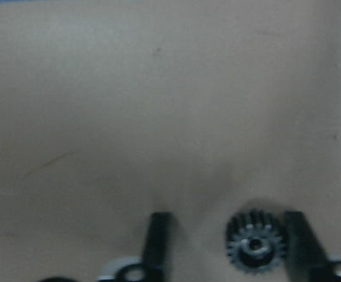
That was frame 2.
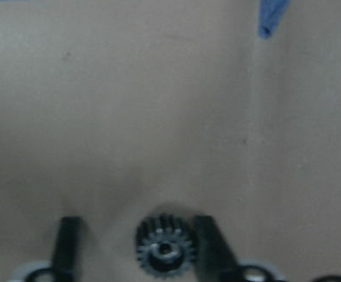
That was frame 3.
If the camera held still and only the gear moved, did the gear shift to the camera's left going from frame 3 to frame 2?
No
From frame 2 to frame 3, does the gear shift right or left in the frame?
Left
